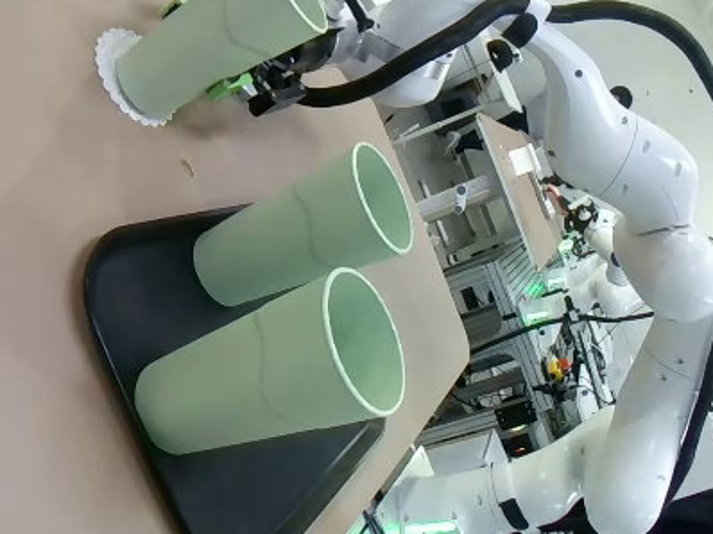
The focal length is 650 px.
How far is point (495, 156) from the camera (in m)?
2.052
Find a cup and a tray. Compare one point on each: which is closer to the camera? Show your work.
Cup: at (312, 361), depth ~ 32.2 cm
Tray: at (244, 502), depth ~ 44.4 cm
Compare the depths: 32.2 < 44.4
Closer: cup
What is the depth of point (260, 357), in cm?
33.7
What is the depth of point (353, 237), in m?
0.423
